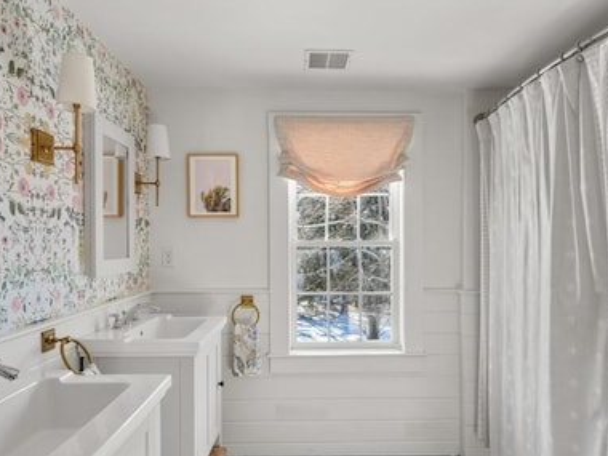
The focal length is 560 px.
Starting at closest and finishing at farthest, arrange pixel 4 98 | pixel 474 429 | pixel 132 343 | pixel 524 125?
pixel 4 98 < pixel 132 343 < pixel 524 125 < pixel 474 429

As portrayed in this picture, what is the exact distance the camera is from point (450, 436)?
11.3ft

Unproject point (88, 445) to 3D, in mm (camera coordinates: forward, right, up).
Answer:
(1125, -438, -443)

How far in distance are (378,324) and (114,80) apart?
213 centimetres

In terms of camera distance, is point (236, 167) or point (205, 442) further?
point (236, 167)

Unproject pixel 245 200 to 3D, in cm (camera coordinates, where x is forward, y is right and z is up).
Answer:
(351, -37, 17)

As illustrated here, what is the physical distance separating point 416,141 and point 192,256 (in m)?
1.58

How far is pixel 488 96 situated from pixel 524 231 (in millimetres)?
1107

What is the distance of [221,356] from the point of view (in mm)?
3272

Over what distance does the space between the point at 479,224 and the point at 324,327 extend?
1.18m

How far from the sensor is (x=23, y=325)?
1.93 m

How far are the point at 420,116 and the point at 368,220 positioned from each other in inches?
28.6

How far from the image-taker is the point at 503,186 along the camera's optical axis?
3030 mm

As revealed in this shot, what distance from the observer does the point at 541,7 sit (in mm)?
2301

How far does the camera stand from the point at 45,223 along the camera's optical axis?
213 centimetres

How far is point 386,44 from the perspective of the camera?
2710 mm

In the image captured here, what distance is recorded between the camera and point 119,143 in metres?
2.94

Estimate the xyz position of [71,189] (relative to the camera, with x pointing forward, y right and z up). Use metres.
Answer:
(2.40, -0.99, 0.16)

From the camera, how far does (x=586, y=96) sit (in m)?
2.15

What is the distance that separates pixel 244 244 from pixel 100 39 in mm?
1414

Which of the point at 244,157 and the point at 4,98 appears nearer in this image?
the point at 4,98

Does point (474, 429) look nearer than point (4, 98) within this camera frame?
No

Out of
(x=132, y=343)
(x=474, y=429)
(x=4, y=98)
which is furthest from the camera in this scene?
(x=474, y=429)
